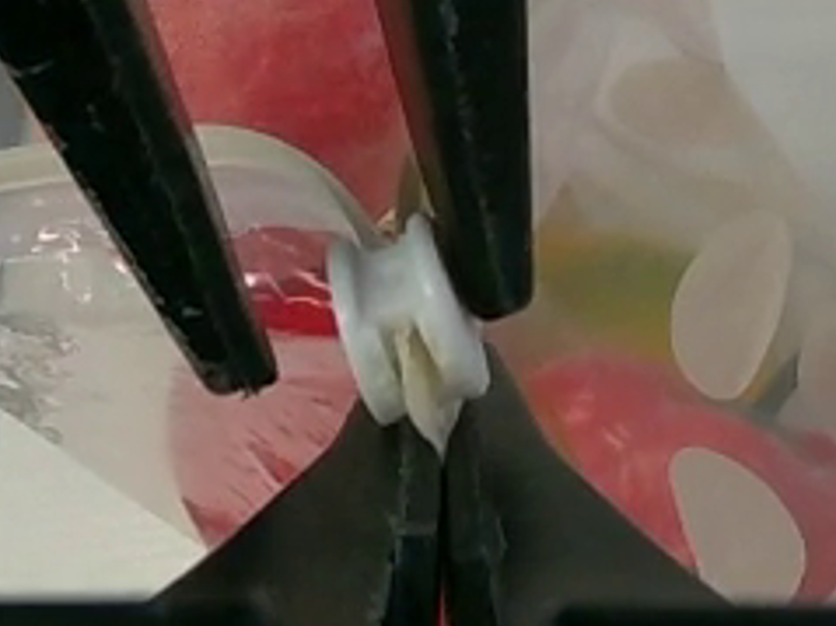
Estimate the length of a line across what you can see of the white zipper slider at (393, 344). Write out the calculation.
Real size ≈ 1.0 cm
Edges: (347, 361), (470, 318)
Apparent size = sqrt((470 - 347)^2 + (361 - 318)^2) = 130 px
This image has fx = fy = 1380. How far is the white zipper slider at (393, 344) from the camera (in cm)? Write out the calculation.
Distance = focal length * real size / apparent size = 1380 * 1.0 / 130 = 10.6 cm
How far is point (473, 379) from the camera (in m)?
0.12
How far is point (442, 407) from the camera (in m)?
0.12
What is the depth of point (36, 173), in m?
0.15
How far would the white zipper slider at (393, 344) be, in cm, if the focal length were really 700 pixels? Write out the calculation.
Distance = focal length * real size / apparent size = 700 * 1.0 / 130 = 5.4 cm
